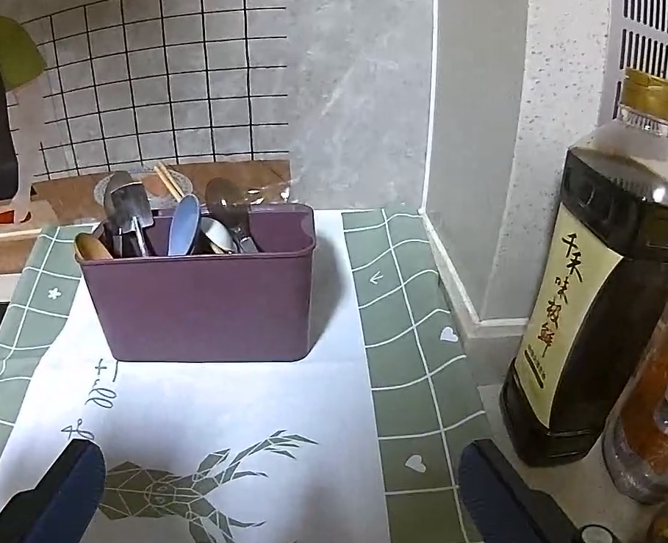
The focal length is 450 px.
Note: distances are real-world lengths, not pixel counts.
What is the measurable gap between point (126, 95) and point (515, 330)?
0.427 metres

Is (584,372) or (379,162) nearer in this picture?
(584,372)

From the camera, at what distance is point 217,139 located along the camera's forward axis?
1.460 ft

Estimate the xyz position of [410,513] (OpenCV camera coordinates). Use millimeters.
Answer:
(53, 153, 258)

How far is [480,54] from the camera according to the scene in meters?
0.306

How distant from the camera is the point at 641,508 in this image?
0.245 m

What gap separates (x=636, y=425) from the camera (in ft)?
0.833

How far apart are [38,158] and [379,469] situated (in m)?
0.477

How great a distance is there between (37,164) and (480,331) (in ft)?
1.616

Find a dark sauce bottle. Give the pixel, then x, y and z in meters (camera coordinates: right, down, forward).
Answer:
(600, 286), at (0.145, 0.005, 0.214)

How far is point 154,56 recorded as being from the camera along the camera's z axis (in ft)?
1.276

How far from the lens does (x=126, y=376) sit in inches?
13.75

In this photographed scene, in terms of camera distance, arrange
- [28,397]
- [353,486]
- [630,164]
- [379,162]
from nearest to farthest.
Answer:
1. [630,164]
2. [353,486]
3. [28,397]
4. [379,162]

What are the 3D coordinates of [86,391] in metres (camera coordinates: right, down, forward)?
(-0.209, 0.099, 0.332)

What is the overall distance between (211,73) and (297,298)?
245mm

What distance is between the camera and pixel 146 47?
0.383 meters

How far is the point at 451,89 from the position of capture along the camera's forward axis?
0.382 m

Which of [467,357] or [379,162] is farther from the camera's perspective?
[379,162]
